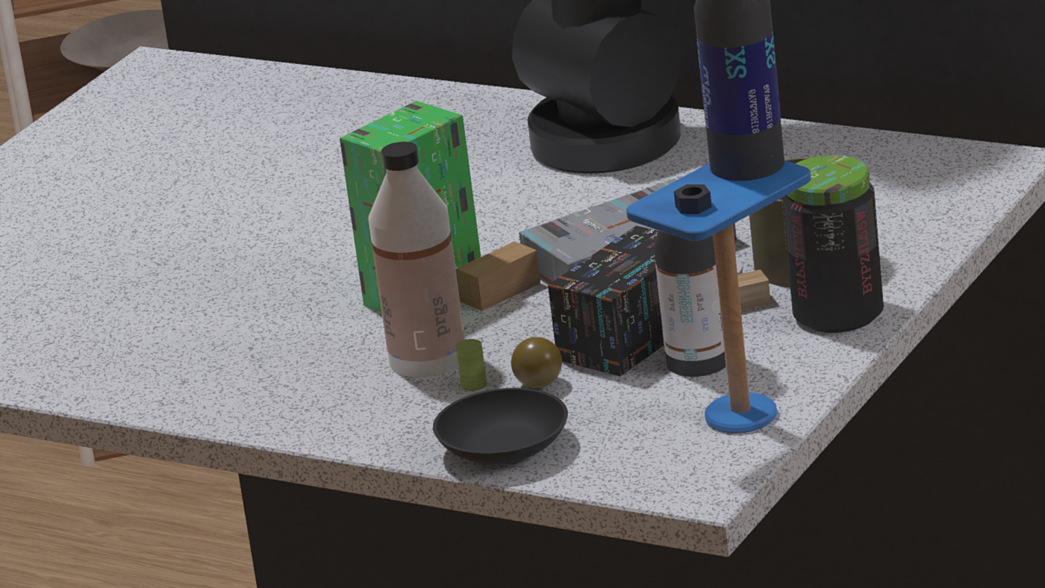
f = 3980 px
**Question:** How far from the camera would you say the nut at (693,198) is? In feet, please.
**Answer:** 10

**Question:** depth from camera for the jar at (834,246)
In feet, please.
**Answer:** 11

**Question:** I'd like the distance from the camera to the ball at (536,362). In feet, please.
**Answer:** 11

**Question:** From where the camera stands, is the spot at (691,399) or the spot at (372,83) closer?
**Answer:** spot at (691,399)

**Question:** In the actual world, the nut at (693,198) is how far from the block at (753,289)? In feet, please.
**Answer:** 1

